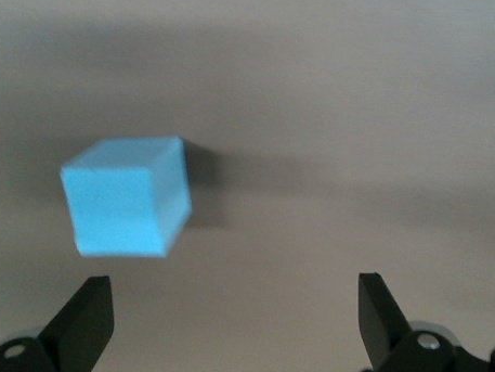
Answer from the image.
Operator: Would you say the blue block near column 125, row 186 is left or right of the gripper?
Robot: left
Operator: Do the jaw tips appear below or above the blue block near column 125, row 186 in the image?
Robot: below
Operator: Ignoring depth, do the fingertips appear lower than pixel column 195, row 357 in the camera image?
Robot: no
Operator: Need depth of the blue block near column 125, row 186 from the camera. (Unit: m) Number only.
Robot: 0.237
